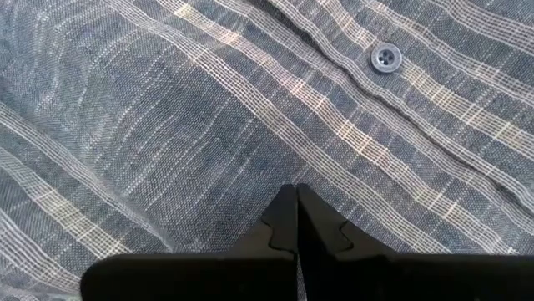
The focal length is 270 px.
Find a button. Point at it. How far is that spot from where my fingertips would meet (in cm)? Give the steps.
Where the fingertips would meet: pixel (294, 197), depth ≈ 10.9 cm
Button: pixel (386, 55), depth ≈ 12.7 cm
Ahead = object depth − fingertip depth = 12.7 − 10.9 = 1.8 cm
Right of the fingertips ≈ 4.5 cm
Down from the fingertips ≈ -6.4 cm
Distance = √(ahead² + right² + down²) = √(1.8² + 4.5² + (-6.4)²) = 8.0 cm
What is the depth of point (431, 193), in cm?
11.8
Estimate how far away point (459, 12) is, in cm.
12.4
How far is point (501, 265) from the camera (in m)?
0.035
